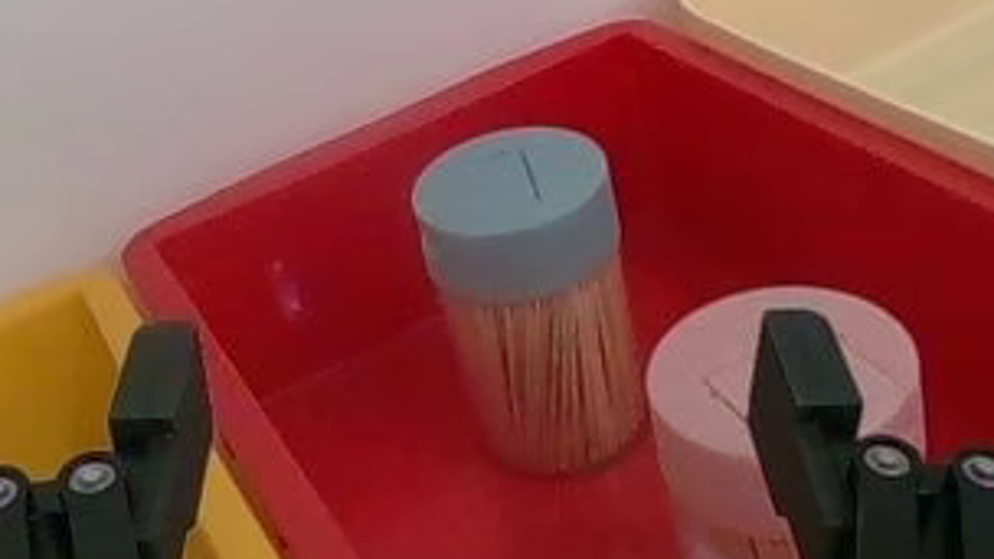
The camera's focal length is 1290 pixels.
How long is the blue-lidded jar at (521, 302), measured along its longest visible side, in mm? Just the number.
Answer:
94
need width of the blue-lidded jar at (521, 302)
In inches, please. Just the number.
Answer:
1.8
